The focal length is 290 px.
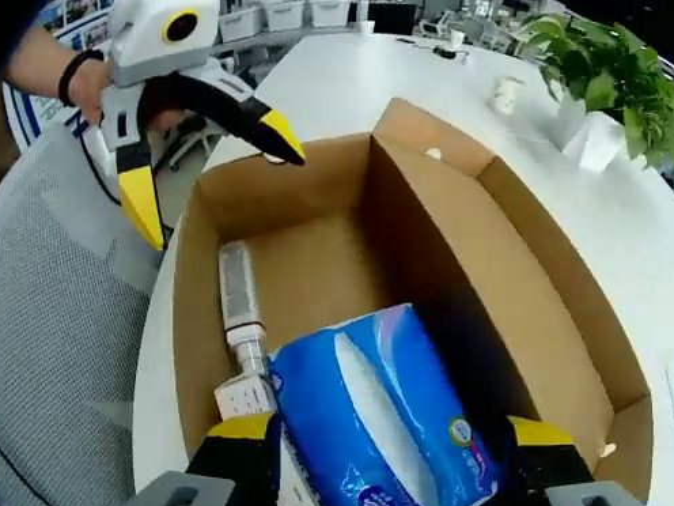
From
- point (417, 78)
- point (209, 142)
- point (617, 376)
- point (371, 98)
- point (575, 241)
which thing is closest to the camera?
point (617, 376)

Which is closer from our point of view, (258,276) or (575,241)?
(258,276)

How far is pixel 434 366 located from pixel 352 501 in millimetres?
87

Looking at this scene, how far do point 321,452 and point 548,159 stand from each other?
52.1 centimetres

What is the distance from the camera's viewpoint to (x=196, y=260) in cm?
18.3

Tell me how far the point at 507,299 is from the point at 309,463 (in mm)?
140

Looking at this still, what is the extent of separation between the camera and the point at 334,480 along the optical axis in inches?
4.18

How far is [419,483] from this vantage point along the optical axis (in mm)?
101

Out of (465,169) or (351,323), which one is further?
(465,169)

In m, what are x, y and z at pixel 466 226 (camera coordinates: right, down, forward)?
(0.088, -0.020, 0.183)

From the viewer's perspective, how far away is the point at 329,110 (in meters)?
0.454

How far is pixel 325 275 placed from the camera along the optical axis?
0.788 feet

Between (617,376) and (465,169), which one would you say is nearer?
(617,376)

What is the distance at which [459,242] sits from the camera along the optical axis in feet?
0.522

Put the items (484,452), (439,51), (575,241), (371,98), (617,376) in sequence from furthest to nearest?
1. (439,51)
2. (371,98)
3. (575,241)
4. (617,376)
5. (484,452)

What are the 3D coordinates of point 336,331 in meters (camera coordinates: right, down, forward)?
(-0.001, 0.044, 0.158)

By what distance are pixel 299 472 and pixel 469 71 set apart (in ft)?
3.227

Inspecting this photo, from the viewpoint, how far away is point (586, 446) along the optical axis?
0.086m

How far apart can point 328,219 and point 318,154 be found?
0.233 ft

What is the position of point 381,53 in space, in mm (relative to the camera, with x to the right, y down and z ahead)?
(107, -654, 767)

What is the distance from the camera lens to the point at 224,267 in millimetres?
220

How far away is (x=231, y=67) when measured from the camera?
62.79 inches

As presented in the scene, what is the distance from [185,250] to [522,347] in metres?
0.205
